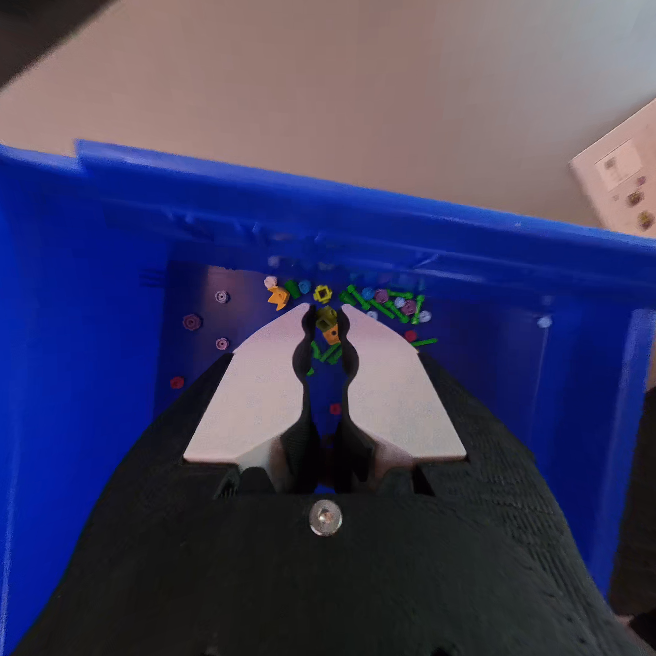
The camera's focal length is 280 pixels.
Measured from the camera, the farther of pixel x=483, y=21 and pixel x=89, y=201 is pixel x=483, y=21.
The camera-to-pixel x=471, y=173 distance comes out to 18.6 cm.
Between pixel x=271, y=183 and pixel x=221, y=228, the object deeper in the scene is pixel x=221, y=228.
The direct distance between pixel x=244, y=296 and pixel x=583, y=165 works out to 25.1 cm.
